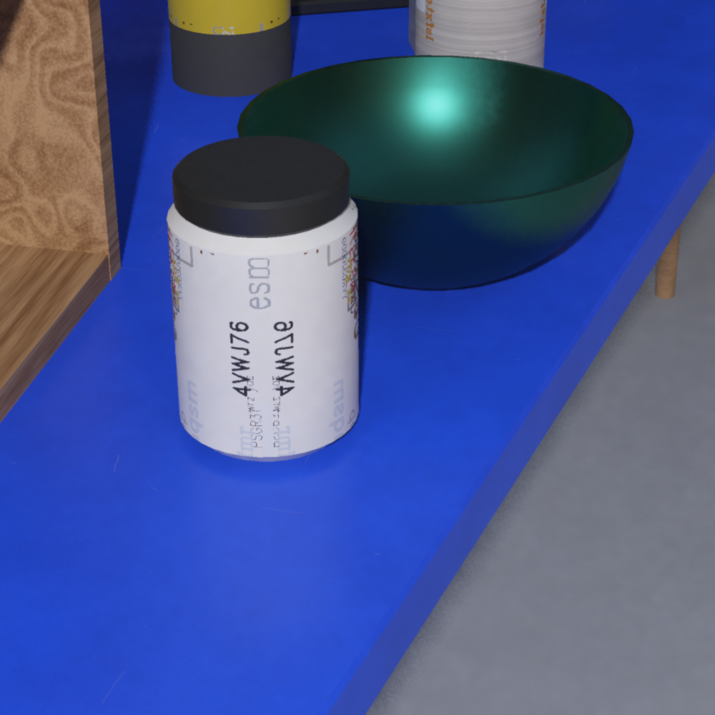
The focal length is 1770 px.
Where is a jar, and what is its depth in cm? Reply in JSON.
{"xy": [264, 296], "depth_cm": 68.6}
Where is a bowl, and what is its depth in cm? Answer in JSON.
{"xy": [455, 157], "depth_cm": 95.0}
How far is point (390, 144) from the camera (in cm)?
95.1
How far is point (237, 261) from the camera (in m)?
0.68
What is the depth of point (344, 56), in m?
1.15
